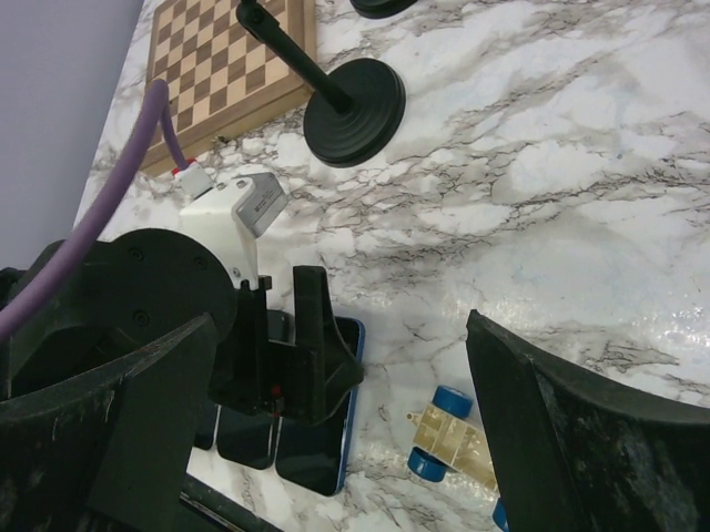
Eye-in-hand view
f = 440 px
**Question:** How far does the phone at 312,454 sit to either side of the jaws, in centimeters?
**Answer:** left by 3.2

**Question:** Measure the gap from the fingertips to the black round disc at 344,139. Report lengths in centimeters. Just the number.
**Answer:** 30.5

**Question:** From the fingertips, how far forward (along the gripper axis) is the stand at 356,105, in centimeters? Just the number.
**Answer:** 30.8

**Question:** lateral offset of the stand at 356,105 from the gripper fingers, in centimeters?
**Answer:** right by 0.7

**Question:** From the tips of the fingers, how far forward along the approach axis is the phone at 312,454, in centimeters? Just the number.
**Answer:** 3.5

